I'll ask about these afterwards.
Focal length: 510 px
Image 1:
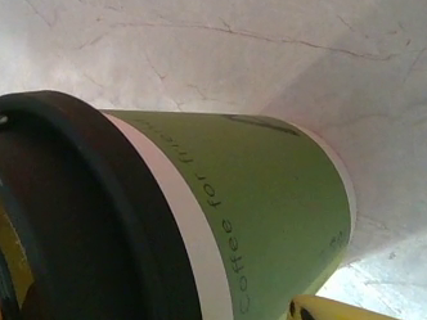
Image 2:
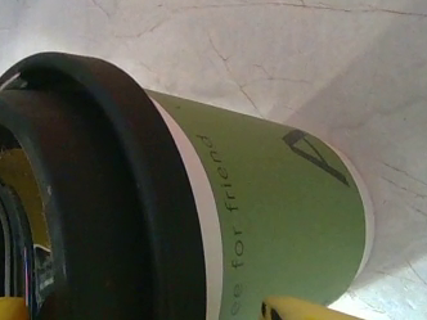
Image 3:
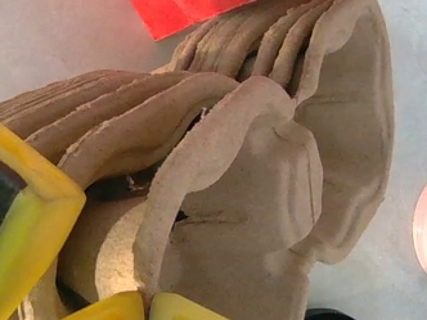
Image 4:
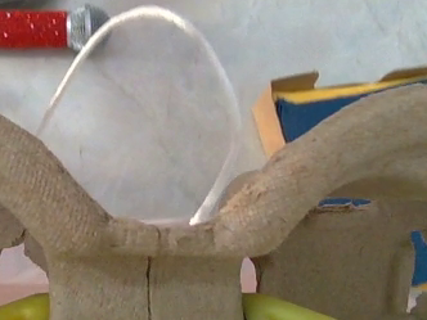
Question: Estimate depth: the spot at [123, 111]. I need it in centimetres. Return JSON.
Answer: {"value_cm": 52.0}

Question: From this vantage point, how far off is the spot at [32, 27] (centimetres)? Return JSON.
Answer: {"value_cm": 49.3}

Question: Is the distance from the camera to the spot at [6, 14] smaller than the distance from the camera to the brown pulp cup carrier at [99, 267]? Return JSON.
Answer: {"value": false}

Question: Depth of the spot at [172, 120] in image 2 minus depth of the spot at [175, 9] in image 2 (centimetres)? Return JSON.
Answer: {"value_cm": -12.6}

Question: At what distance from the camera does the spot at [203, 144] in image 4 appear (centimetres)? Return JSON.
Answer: {"value_cm": 52.9}

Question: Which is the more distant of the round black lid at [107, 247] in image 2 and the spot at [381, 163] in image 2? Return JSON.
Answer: {"value": "spot at [381, 163] in image 2"}

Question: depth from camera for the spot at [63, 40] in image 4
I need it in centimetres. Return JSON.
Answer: {"value_cm": 50.7}

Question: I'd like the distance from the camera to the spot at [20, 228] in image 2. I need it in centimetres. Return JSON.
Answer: {"value_cm": 9.3}

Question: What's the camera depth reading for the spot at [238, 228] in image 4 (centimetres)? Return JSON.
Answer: {"value_cm": 7.1}

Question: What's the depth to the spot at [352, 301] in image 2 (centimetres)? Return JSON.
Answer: {"value_cm": 18.1}

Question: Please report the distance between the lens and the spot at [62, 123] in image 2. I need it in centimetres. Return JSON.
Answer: {"value_cm": 8.7}

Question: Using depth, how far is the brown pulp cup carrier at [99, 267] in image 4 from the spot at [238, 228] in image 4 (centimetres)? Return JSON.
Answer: {"value_cm": 2.0}

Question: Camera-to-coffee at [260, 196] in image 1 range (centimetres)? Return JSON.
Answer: {"value_cm": 12.3}

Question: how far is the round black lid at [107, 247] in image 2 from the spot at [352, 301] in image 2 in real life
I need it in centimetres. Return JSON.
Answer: {"value_cm": 12.3}

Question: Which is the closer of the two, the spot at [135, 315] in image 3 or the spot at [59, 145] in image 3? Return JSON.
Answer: {"value": "spot at [135, 315] in image 3"}

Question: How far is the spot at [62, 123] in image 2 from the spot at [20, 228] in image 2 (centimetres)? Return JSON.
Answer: {"value_cm": 2.2}

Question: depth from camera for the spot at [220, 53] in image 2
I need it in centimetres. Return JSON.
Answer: {"value_cm": 21.5}

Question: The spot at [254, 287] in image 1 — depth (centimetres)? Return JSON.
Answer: {"value_cm": 10.9}

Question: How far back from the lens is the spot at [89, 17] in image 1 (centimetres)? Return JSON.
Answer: {"value_cm": 24.3}

